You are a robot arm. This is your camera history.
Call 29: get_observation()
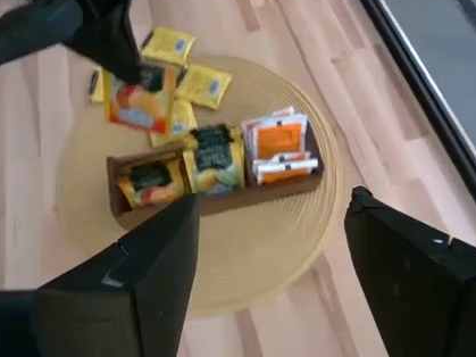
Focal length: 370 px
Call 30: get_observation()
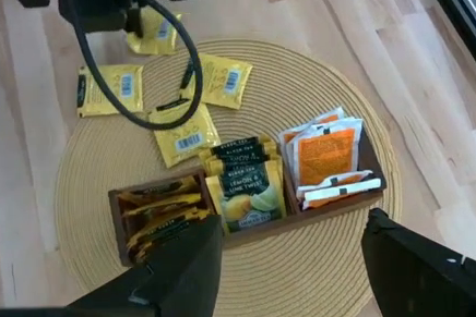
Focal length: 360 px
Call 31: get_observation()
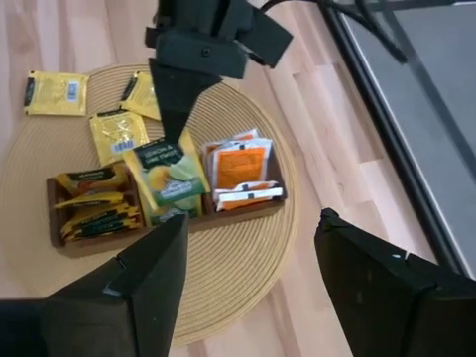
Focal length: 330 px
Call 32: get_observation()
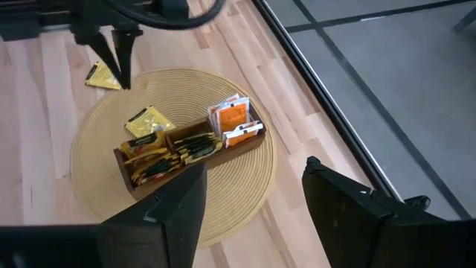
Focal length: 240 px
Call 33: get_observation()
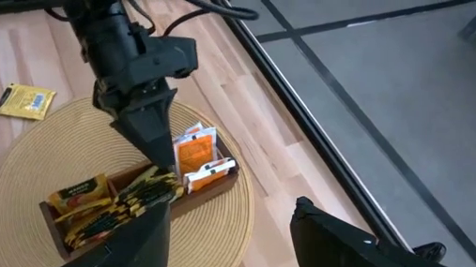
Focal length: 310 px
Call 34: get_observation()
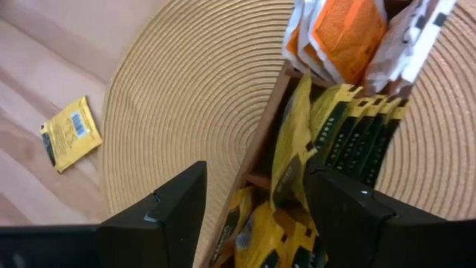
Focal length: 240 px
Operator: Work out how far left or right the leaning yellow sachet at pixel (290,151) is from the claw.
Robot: 0.7 in right
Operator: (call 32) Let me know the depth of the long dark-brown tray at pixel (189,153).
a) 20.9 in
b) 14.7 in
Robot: b
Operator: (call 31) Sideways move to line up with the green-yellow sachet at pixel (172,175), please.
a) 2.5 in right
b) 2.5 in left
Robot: b
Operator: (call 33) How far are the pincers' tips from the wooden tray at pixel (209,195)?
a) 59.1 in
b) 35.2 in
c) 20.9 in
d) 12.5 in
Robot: d
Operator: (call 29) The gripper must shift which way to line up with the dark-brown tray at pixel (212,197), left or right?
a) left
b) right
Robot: a
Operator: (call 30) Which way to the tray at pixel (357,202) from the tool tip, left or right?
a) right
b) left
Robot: a
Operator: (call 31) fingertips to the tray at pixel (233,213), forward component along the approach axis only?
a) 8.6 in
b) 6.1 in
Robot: a
